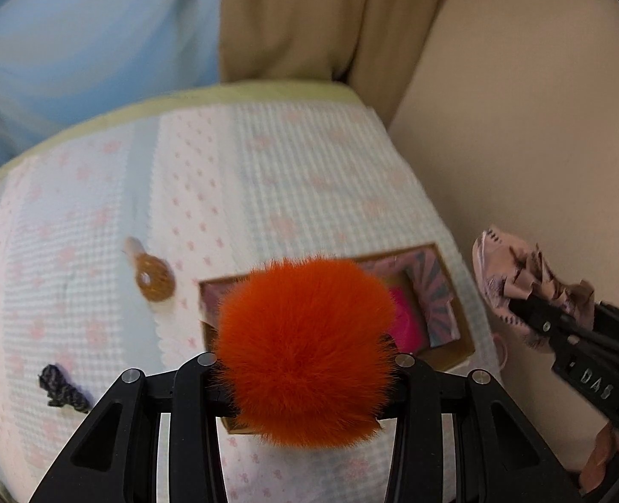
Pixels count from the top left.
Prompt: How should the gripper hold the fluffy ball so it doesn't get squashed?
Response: Gently, with a light squeeze.

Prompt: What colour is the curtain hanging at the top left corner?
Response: The curtain at the top left is light blue.

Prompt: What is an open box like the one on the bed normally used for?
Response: It is normally used for storing or carrying things.

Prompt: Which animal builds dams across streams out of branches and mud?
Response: Beavers build dams out of branches and mud.

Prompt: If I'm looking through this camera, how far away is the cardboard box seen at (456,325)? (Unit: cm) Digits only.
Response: 30.0

